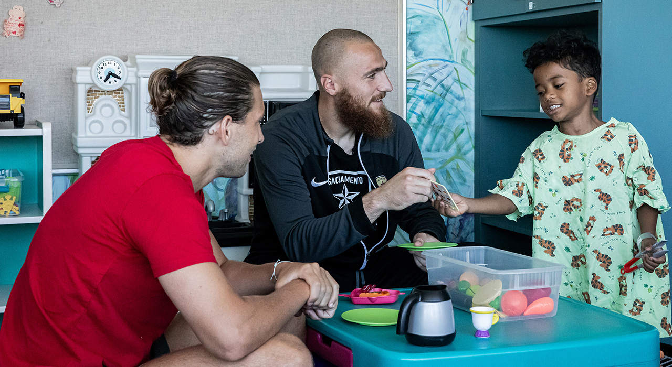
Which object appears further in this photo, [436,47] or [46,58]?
[436,47]

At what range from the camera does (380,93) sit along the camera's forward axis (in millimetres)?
2375

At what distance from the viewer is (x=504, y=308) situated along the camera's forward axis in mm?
1521

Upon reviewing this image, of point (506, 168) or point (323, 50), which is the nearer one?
point (323, 50)

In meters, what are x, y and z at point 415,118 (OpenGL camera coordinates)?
(0.40, 0.33, -3.35)

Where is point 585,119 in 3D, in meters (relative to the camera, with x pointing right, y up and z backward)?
(0.89, 0.23, -2.34)

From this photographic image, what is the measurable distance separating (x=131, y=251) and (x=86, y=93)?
61.4 inches

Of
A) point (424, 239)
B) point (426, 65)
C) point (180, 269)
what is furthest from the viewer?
point (426, 65)

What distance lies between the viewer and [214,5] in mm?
2959

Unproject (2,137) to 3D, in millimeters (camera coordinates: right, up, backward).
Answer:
(-1338, 184, -2619)

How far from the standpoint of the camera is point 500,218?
3.30 metres

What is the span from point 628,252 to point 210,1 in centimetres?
202

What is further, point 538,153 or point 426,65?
point 426,65

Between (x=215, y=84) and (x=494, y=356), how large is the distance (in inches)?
32.6

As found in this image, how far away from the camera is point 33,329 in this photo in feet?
4.45

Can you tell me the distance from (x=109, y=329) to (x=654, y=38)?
2247 millimetres

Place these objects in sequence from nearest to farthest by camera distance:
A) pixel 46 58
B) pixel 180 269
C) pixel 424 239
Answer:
pixel 180 269
pixel 424 239
pixel 46 58

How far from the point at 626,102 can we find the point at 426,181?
1.07m

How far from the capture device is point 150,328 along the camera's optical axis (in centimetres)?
147

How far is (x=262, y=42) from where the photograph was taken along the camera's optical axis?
9.99ft

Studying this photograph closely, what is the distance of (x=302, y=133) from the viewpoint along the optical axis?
2.31m

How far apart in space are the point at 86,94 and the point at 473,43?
1.91m

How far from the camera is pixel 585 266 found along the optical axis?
2.35 meters
